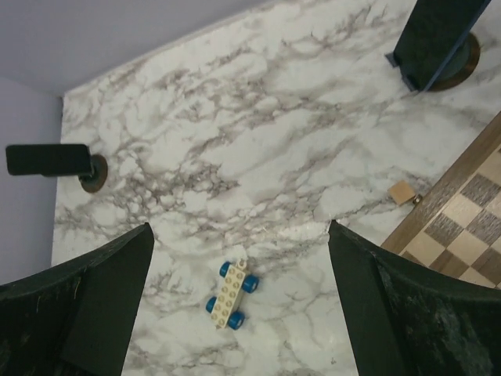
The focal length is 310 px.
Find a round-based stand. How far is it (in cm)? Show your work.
Pixel: (92, 183)
Edge pixels: (85, 190), (104, 158)
Size in pixels = √((104 - 85)² + (190 - 158)²) = 37 px
Physical size ≈ 9.0 cm
Distance = focal length × physical size / size in pixels = 310 × 9.0 / 37 = 75.4 cm
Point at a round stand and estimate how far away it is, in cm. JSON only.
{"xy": [462, 66], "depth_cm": 39.4}
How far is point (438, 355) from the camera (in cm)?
6.4
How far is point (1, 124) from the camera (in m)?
0.745
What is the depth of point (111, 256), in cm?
10.4
